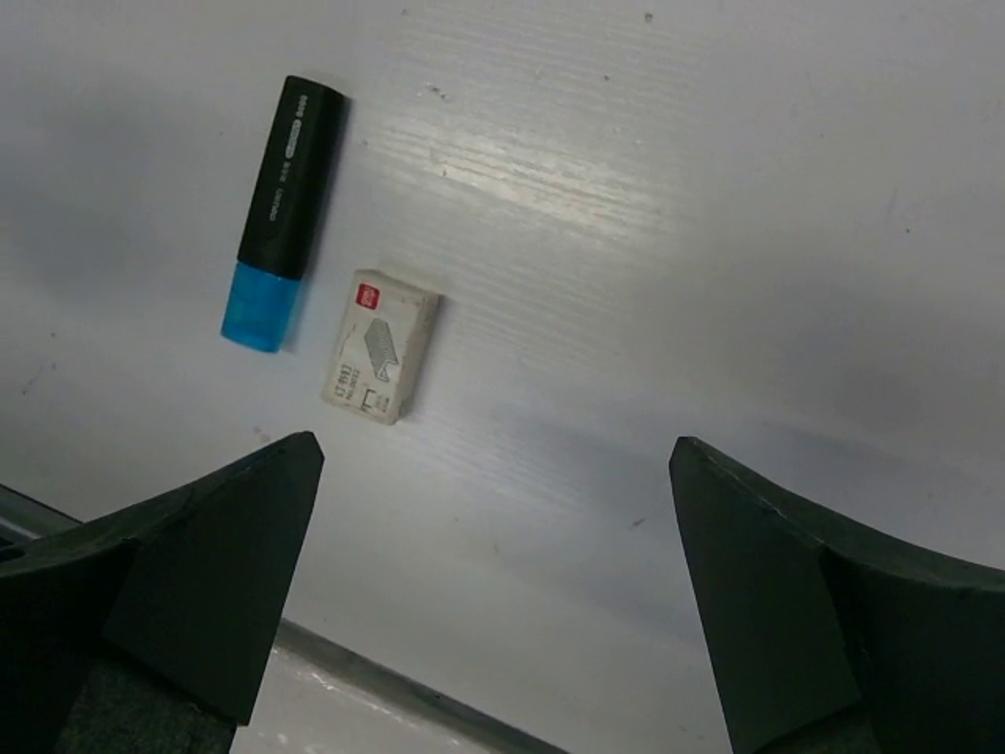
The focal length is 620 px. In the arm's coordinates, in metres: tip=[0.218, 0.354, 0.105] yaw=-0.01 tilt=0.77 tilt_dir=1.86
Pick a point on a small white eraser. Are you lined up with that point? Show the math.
Small white eraser: at (388, 314)
Going straight down, the gripper lands at: (566, 390)
Gap right in the image ≈ -0.063 m
Gap up in the image ≈ 0.028 m
Image right, in the arm's axes = (cos(yaw), sin(yaw)) = (cos(-0.01), sin(-0.01)) = (1.000, -0.010)
Image up, in the arm's axes = (-sin(yaw), cos(yaw)) = (0.010, 1.000)
Move = gap right × image right + gap up × image up = -0.063 × (1.000, -0.010) + 0.028 × (0.010, 1.000) = (-0.063, 0.029) m
Goal = tip + move = (0.218, 0.354) + (-0.063, 0.029) = (0.155, 0.383) m
Distance to move = √((-0.063)² + 0.029²) = 0.069 m
Lined up (within 0.02 m)? 0.069 ≥ 0.02, so no
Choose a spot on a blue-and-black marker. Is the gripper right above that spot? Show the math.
Blue-and-black marker: at (277, 242)
Going straight down, the gripper lands at: (566, 390)
Gap right in the image ≈ -0.110 m
Gap up in the image ≈ 0.056 m
Image right, in the arm's axes = (cos(yaw), sin(yaw)) = (cos(-0.01), sin(-0.01)) = (1.000, -0.010)
Image up, in the arm's axes = (-sin(yaw), cos(yaw)) = (0.010, 1.000)
Move = gap right × image right + gap up × image up = -0.110 × (1.000, -0.010) + 0.056 × (0.010, 1.000) = (-0.109, 0.057) m
Goal = tip + move = (0.218, 0.354) + (-0.109, 0.057) = (0.109, 0.411) m
Distance to move = √((-0.109)² + 0.057²) = 0.123 m
Lined up (within 0.02 m)? 0.123 ≥ 0.02, so no
